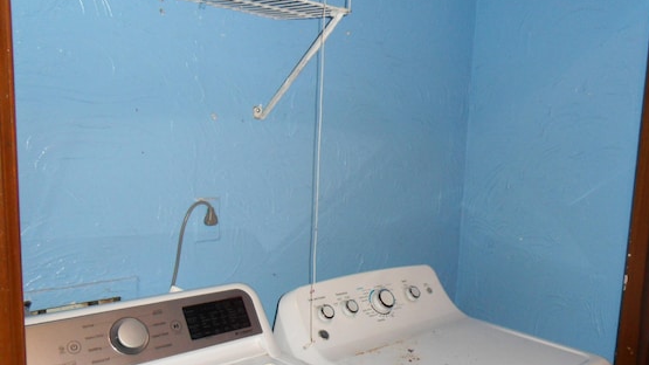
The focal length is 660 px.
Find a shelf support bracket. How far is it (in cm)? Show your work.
Location: (298, 68)
Edge pixels: (257, 118), (343, 12)
Size in pixels = sqrt((343 - 257)^2 + (118 - 12)^2) = 136 px
Real size: about 28.2 cm
Distance from the camera = focal length * real size / size in pixels = 660 * 28.2 / 136 = 136.9 cm
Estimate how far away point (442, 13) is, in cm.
171.8
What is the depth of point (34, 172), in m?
1.10
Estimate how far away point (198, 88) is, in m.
1.28
